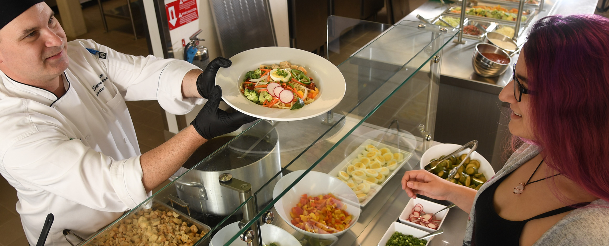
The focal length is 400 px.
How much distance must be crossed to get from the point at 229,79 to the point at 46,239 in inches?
31.8

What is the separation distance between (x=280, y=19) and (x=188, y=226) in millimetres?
3649

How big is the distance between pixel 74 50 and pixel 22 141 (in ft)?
1.83

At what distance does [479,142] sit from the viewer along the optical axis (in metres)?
3.04

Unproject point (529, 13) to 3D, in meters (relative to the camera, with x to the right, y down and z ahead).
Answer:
(2.21, -1.08, 3.90)

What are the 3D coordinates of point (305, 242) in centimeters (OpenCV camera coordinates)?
(0, 38, 127)

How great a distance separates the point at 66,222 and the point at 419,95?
1.49 m

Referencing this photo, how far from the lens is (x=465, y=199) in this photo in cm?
149

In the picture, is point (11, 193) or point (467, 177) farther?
point (11, 193)

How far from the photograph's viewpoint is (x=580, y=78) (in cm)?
90

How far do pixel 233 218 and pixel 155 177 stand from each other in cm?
46

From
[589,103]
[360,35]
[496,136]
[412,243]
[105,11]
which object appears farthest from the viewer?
[105,11]

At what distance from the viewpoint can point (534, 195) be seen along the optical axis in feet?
3.89

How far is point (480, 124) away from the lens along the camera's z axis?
2951mm

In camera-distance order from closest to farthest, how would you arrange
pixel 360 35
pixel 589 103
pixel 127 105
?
pixel 589 103
pixel 360 35
pixel 127 105

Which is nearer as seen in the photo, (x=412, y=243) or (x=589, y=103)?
(x=589, y=103)

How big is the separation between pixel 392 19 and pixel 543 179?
537cm

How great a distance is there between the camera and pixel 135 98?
5.95ft

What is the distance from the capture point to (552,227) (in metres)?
1.04

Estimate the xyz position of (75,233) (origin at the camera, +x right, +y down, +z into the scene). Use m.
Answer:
(-0.77, 0.37, 1.34)

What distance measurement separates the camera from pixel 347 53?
12.2 ft

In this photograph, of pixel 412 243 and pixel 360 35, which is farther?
pixel 360 35

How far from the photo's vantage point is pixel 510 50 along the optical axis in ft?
10.1
